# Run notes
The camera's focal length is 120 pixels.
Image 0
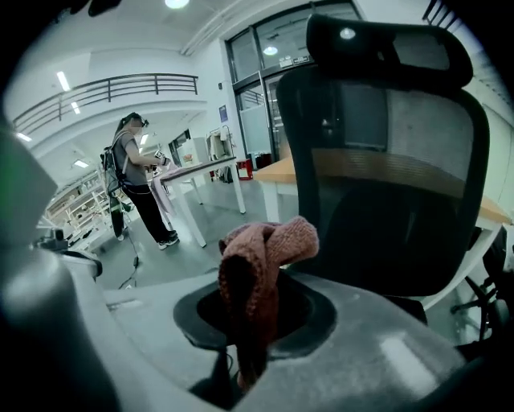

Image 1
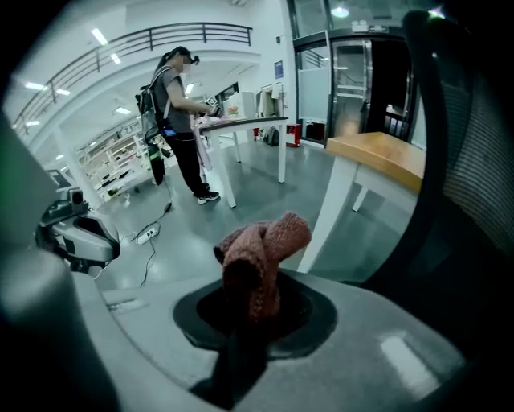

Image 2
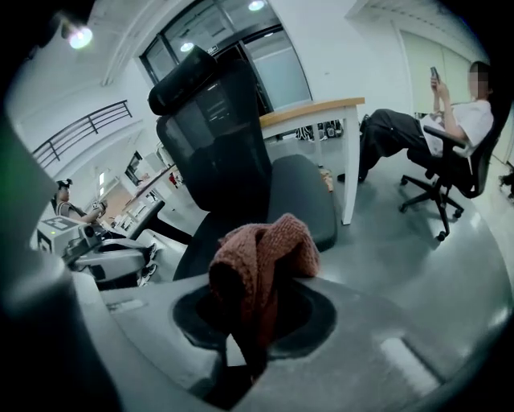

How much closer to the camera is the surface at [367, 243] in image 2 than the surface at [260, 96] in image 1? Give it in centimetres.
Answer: 161.4
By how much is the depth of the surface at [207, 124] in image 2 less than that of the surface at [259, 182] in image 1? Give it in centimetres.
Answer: 111.8
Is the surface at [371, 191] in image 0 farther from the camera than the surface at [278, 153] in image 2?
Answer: no
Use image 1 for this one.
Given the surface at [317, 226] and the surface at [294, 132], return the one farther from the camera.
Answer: surface at [294, 132]
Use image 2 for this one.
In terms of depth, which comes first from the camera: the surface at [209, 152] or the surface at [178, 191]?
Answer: surface at [209, 152]
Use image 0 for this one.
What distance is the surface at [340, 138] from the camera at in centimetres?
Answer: 16.3
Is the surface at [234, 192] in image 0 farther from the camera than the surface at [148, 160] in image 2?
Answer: no
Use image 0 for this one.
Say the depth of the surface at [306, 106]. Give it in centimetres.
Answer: 17.2
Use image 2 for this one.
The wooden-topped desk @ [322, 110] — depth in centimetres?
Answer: 31.1
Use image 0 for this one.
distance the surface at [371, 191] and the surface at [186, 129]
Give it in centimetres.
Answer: 540.3
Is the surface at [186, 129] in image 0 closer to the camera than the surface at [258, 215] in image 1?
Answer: no
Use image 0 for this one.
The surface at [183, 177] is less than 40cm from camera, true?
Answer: no
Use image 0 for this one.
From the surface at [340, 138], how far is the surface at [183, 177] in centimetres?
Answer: 101.1
